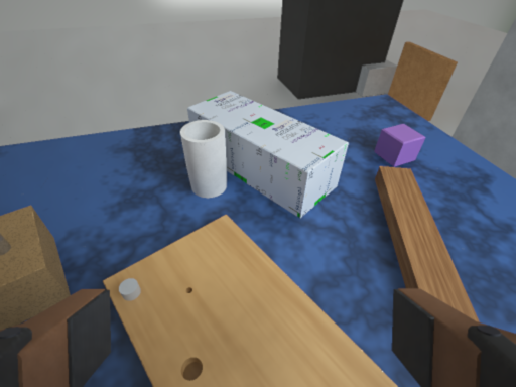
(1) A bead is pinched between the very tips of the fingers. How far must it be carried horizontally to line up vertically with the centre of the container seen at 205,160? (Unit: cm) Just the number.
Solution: 16.7
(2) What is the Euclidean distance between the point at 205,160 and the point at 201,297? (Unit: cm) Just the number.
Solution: 10.7
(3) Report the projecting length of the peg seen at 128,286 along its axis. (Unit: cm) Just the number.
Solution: 0.7
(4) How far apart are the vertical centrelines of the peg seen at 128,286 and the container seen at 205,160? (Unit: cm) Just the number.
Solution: 12.2
